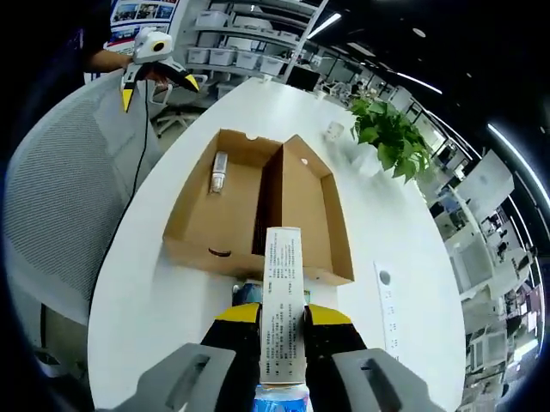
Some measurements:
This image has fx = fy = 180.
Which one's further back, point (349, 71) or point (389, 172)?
Point (349, 71)
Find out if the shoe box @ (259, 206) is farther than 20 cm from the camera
Yes
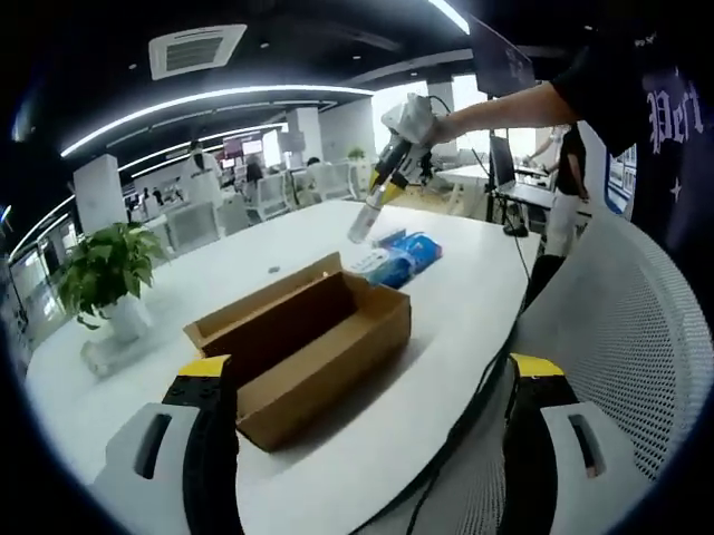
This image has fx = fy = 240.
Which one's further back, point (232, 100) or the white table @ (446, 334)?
Point (232, 100)
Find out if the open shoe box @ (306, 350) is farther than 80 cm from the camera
No
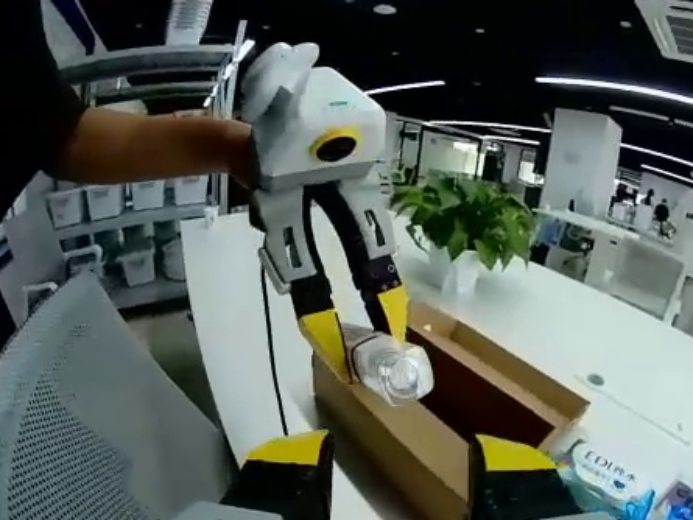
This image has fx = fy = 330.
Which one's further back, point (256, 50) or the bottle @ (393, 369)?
Point (256, 50)
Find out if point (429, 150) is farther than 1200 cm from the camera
No
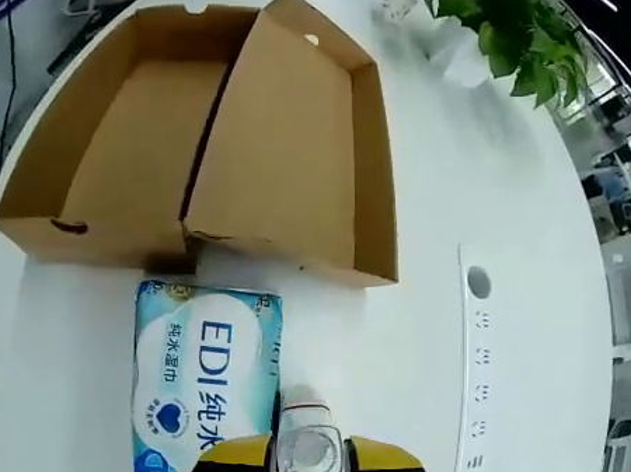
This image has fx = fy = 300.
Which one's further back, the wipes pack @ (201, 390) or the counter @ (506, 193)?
The counter
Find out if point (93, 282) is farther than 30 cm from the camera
No
